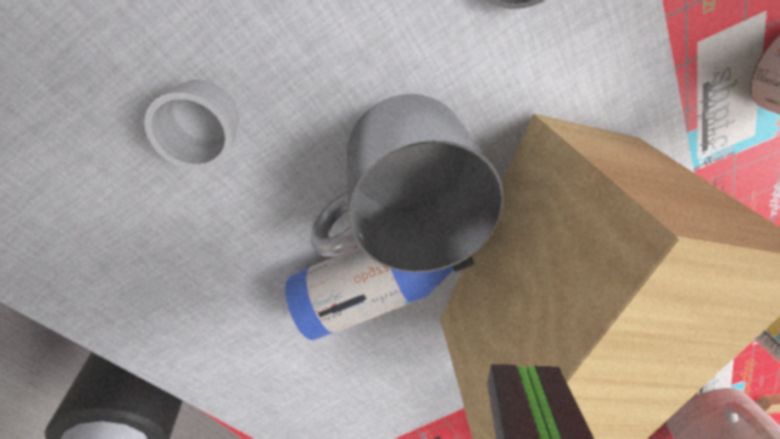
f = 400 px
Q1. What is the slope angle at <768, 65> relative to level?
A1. 90 degrees.

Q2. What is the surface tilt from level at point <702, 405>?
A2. 83 degrees.

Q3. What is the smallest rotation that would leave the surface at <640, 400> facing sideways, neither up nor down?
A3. 90 degrees.

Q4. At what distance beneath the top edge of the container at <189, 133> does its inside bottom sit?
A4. 25 millimetres.

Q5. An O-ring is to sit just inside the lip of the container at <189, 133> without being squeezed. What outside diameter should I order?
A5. 32 millimetres.

